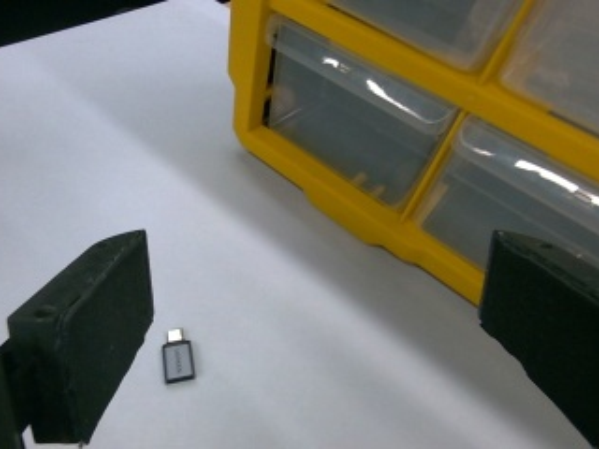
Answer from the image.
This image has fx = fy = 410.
Of the spot at pixel 251,135 and the spot at pixel 167,290, which is a longer way from the camera?
The spot at pixel 251,135.

Work out how far the small grey USB adapter at 176,362 is from the camera's viewpoint. (Unit: inches)
Approximately 7.7 inches.

Report the depth value at the spot at pixel 403,298. (Unit: inches)
Approximately 9.7 inches.

